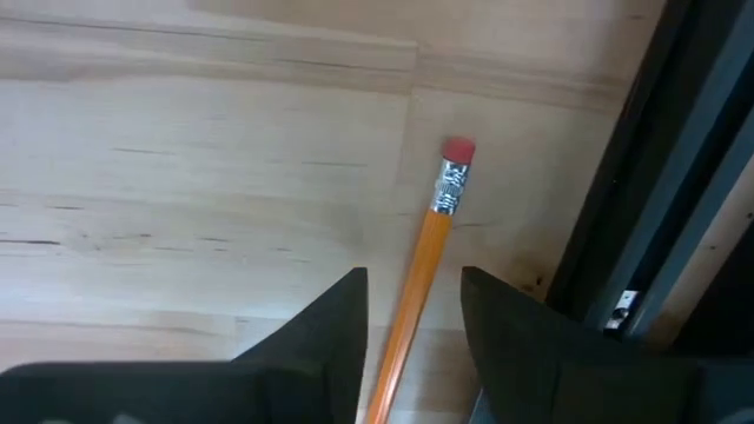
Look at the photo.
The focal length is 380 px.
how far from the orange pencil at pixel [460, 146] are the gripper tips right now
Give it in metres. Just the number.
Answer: 0.039
